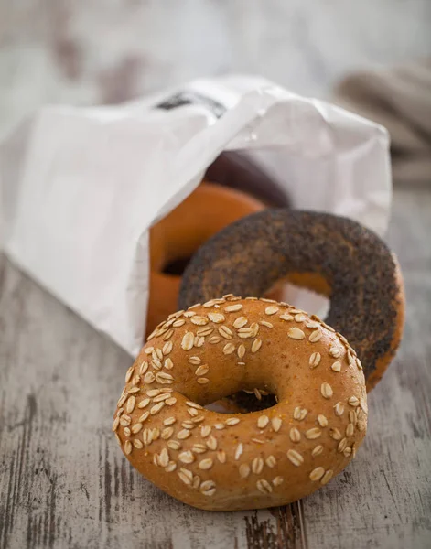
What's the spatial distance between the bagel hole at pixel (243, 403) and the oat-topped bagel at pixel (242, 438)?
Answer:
From the bagel hole at pixel (243, 403) to the oat-topped bagel at pixel (242, 438) it is 5.6 cm.
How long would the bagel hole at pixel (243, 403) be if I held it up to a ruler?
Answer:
At full length, the bagel hole at pixel (243, 403) measures close to 3.2 cm.
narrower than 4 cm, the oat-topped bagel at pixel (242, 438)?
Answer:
No.
